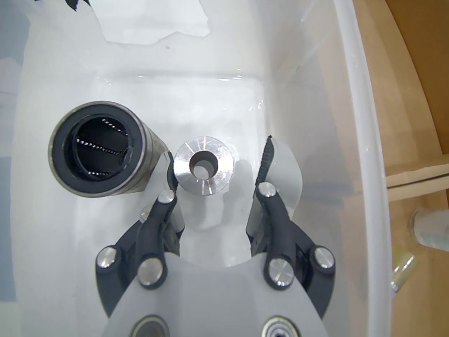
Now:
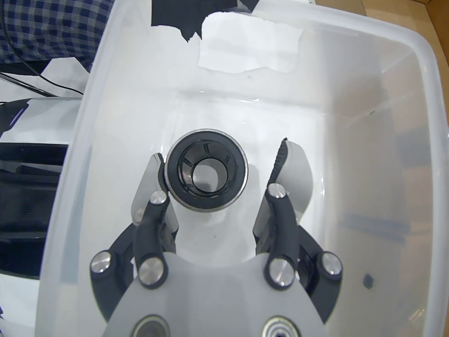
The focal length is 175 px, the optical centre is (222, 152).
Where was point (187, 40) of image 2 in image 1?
[75, 9]
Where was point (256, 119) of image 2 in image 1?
[189, 97]
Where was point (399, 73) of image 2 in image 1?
[316, 15]
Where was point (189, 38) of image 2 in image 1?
[75, 6]
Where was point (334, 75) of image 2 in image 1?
[256, 34]
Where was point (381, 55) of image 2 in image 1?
out of view
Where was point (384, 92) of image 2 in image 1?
[305, 41]
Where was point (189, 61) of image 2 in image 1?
[94, 36]
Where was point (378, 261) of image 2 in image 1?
[320, 229]
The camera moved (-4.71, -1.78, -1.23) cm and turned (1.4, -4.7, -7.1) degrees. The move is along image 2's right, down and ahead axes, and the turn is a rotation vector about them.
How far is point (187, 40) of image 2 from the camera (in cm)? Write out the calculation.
Same point in image 1: (75, 9)
Lens distortion: too large to triangulate
Depth: about 12.3 cm
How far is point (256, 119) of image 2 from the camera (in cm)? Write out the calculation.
Same point in image 1: (189, 97)
Lens distortion: small
Without the rotation = (189, 97) rotated by (-1.4, 4.7, 7.1) degrees = (210, 99)
Shift in x = 210 - 256 = -46 px
Pixels from centre = 210 - 222 = -12 px
Depth = (focal length * move right - pixels from centre * move ahead) / shift = (175 * (-4.71) - (-12) * (-1.23)) / (-46) = (-824.25 - 14.76) / (-46) = -839.01 / (-46) = 18.2 cm
